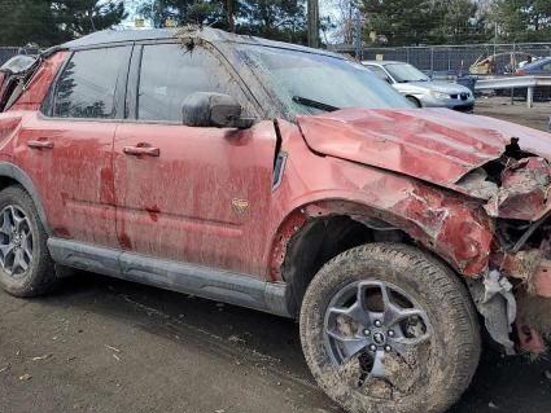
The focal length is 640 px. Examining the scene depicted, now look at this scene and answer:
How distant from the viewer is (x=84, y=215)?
4139 millimetres

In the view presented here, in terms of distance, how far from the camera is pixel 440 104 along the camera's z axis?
48.9ft

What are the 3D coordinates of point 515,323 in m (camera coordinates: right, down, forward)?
(1.05, 0.51, 2.78)

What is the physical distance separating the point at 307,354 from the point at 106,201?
164cm

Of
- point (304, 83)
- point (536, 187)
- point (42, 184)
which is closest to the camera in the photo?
point (536, 187)

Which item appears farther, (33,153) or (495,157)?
(33,153)

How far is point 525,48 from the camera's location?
1214 inches

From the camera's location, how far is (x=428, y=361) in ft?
9.16

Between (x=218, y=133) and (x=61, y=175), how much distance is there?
135 centimetres

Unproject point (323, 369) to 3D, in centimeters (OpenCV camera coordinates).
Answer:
(23, 79, 307)

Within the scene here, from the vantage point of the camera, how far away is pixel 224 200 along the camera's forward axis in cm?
338

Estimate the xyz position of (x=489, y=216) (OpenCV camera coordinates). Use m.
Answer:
(0.88, 0.04, 2.61)

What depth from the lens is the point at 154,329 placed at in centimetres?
415

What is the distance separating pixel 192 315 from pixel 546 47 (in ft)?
100.0

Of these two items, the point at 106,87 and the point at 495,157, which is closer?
the point at 495,157

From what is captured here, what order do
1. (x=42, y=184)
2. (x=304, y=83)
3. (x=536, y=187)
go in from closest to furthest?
(x=536, y=187), (x=304, y=83), (x=42, y=184)

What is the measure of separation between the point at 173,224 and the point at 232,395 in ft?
3.29

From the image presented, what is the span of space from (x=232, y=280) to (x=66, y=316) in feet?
5.23

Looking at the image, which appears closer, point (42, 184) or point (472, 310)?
point (472, 310)

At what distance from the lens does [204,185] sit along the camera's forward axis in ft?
11.3

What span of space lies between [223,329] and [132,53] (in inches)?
71.3

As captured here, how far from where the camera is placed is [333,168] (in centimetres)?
298

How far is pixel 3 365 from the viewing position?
12.1ft
